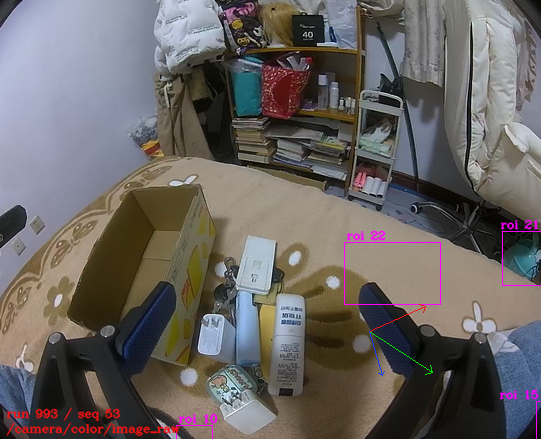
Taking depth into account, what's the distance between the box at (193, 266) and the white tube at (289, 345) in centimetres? 16.1
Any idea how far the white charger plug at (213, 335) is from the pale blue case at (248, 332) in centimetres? 5.0
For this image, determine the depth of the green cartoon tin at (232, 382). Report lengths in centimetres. 19.9
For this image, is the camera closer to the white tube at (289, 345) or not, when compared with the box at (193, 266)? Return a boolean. True
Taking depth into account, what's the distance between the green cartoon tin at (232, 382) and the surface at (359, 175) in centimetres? 106.8
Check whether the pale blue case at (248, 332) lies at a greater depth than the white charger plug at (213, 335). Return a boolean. True
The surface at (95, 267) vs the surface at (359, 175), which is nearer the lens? surface at (95, 267)
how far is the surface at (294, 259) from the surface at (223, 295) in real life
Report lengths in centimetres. 12.3
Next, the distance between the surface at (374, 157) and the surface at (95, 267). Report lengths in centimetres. 100.9
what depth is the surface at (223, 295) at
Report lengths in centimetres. 30.2
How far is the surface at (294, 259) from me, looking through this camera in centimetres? 34.6
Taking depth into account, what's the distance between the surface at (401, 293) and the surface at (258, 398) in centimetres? 25.1
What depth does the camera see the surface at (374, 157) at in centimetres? 86.8
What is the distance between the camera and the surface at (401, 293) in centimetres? 28.3
